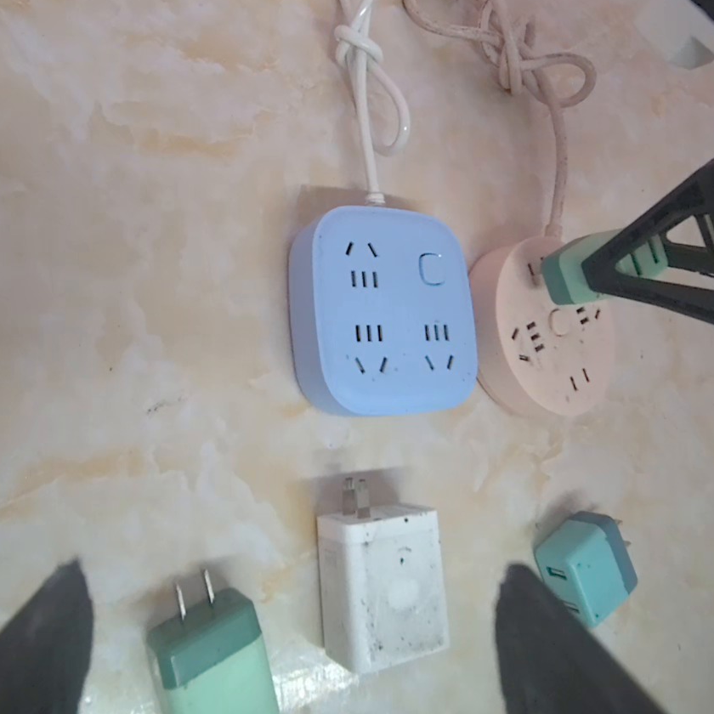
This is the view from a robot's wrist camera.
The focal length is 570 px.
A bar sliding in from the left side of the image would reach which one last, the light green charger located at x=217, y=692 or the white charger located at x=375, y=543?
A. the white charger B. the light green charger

A.

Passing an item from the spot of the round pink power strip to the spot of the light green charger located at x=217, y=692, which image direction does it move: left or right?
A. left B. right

A.

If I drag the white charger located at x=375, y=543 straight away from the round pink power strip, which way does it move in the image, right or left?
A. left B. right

A.

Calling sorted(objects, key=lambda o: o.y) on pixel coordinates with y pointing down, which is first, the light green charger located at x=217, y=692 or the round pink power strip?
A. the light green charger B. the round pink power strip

B.

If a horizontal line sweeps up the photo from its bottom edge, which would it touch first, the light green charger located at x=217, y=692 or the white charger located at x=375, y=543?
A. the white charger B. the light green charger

B.

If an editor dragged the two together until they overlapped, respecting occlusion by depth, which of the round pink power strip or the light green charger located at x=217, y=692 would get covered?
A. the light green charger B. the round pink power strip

B.

